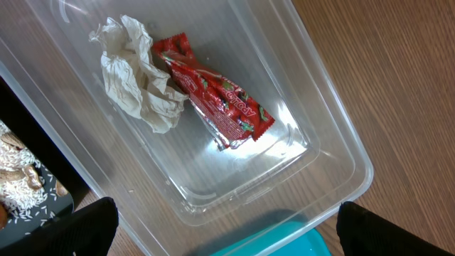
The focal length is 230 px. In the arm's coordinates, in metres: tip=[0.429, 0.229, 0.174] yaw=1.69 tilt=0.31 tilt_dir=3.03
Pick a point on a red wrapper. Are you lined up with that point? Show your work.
Red wrapper: pixel (237, 120)
Where the gripper would land: (217, 137)
Gap right in the image ≈ 0.020 m
Gap up in the image ≈ 0.021 m
Image right, in the arm's axes = (cos(yaw), sin(yaw)) = (cos(1.69), sin(1.69)) = (-0.119, 0.993)
Image up, in the arm's axes = (-sin(yaw), cos(yaw)) = (-0.993, -0.119)
Move = gap right × image right + gap up × image up = 0.020 × (-0.119, 0.993) + 0.021 × (-0.993, -0.119) = (-0.023, 0.017) m
Target = tip + move = (0.429, 0.229) + (-0.023, 0.017) = (0.406, 0.246) m
Length of the move = √((-0.023)² + 0.017²) = 0.029 m
Lined up (within 0.02 m)? 0.029 ≥ 0.02, so no
